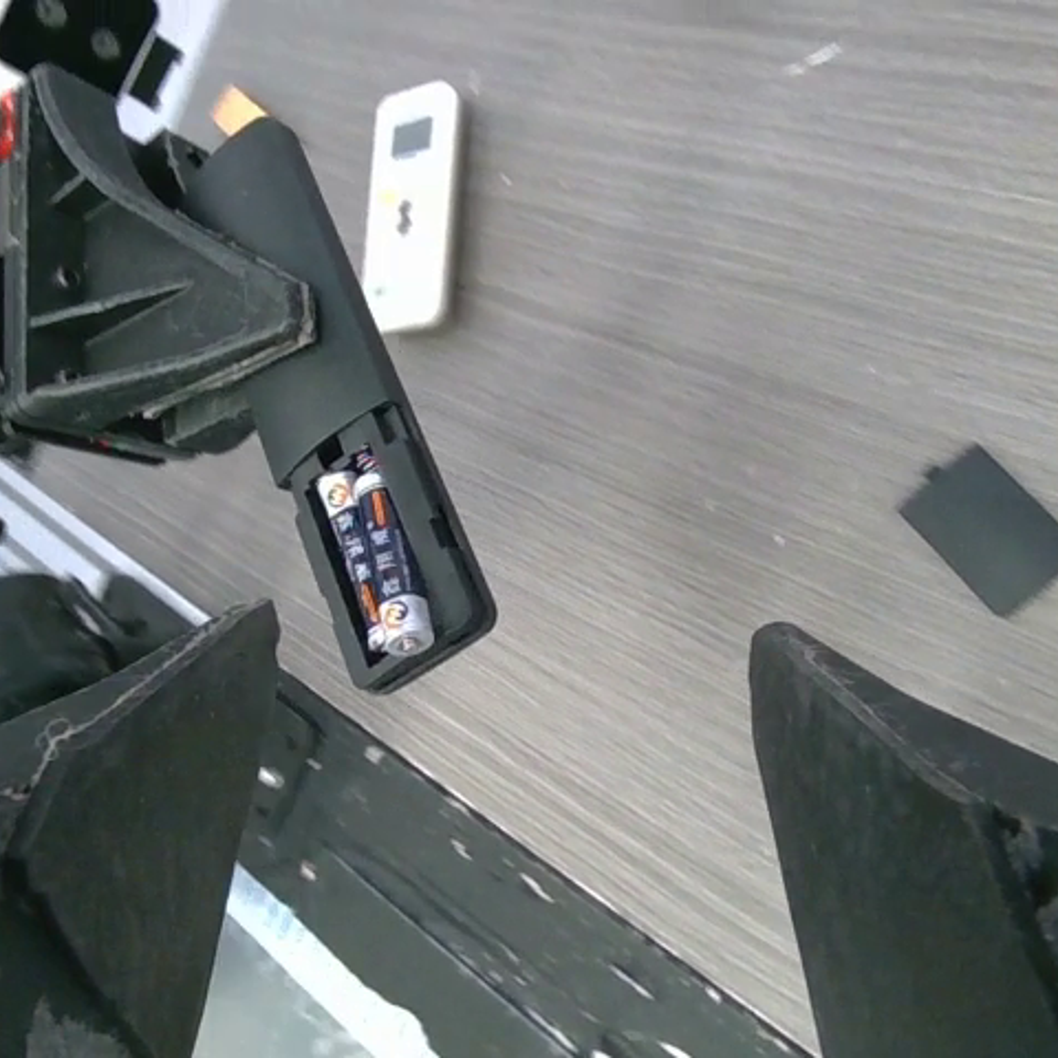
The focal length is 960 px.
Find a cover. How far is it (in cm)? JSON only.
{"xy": [990, 530], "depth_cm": 35.0}
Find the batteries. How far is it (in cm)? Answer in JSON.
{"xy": [386, 563], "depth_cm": 20.6}
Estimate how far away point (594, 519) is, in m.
0.439
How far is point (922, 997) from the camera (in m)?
0.086
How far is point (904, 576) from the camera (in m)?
0.368
